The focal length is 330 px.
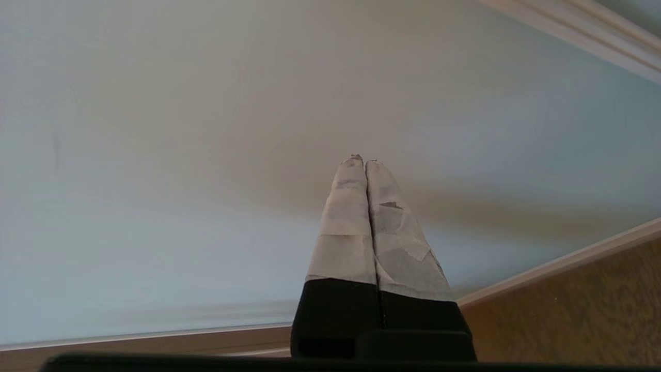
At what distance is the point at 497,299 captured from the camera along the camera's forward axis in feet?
2.995

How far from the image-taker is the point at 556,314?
2.553ft

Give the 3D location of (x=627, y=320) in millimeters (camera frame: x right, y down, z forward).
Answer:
(592, 271, 666)

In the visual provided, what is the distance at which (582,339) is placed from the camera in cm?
72.7

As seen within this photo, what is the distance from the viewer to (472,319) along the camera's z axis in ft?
3.200

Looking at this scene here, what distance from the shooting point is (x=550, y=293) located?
0.794m

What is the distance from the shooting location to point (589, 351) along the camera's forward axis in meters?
0.713

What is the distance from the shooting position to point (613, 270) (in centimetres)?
69.3

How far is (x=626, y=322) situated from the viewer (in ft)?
2.188

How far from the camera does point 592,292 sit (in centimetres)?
72.2
